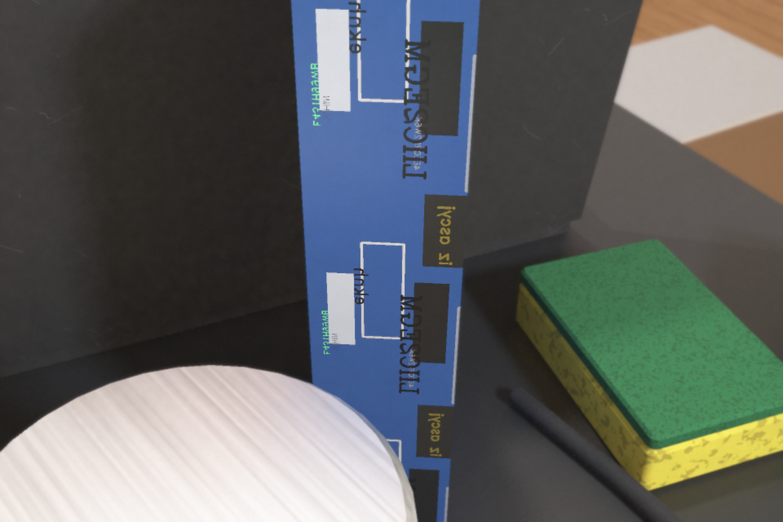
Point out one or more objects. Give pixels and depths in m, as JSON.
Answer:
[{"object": "laptop", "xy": [209, 157], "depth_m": 0.315}]

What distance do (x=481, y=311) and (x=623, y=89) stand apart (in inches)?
50.56

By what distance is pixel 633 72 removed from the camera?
5.347 ft

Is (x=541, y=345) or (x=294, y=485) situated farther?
(x=541, y=345)

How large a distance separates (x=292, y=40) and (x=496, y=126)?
9.5 centimetres

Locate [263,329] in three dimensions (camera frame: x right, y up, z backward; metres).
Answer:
(-0.049, -0.026, -0.370)

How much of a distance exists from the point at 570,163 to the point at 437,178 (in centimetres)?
19.7

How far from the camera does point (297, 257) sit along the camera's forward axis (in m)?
0.364

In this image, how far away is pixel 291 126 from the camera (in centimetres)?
31.9

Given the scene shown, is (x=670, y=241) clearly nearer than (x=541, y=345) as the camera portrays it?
No

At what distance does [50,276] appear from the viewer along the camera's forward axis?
1.057 feet

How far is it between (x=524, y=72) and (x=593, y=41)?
1.09 inches

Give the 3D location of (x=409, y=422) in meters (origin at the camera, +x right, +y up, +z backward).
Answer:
(0.005, -0.041, -0.248)

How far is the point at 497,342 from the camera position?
1.199ft

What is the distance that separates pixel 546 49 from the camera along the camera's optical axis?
1.120 ft

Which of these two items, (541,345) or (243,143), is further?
(541,345)

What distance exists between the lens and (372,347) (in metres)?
0.234

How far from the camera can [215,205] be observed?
330 mm
